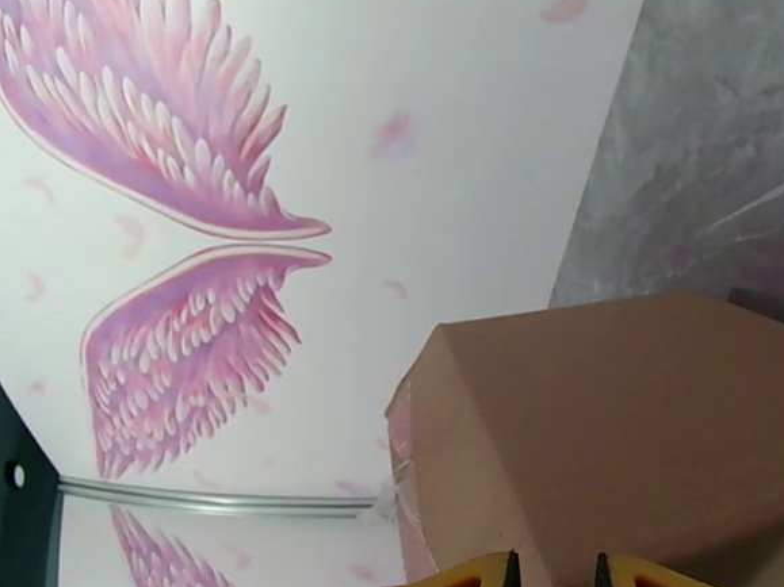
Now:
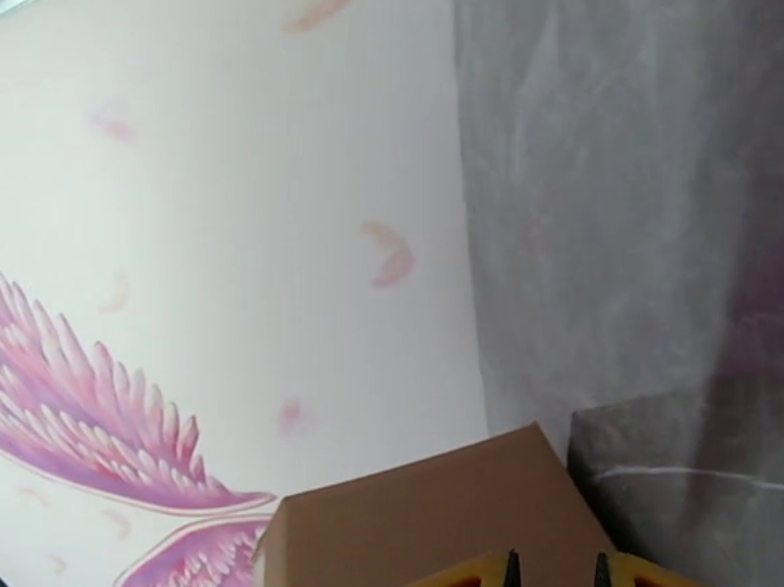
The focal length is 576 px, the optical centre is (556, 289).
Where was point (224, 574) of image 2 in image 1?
[226, 322]
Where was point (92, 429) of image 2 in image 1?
[154, 105]
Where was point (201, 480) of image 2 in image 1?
[254, 191]
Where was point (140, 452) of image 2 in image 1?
[199, 142]
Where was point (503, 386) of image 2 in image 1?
[648, 137]
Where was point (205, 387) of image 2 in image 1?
[314, 74]
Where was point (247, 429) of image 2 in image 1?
[337, 136]
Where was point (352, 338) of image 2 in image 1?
[496, 63]
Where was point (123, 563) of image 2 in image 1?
[115, 291]
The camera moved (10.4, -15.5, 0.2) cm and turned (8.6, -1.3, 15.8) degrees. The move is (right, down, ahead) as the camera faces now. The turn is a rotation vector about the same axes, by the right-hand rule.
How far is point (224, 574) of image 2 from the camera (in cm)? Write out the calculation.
Same point in image 1: (226, 322)
Lens distortion: too large to triangulate
Depth ≈ 60.6 cm
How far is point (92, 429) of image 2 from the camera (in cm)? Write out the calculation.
Same point in image 1: (154, 105)
Lens distortion: too large to triangulate
Depth ≈ 43.6 cm
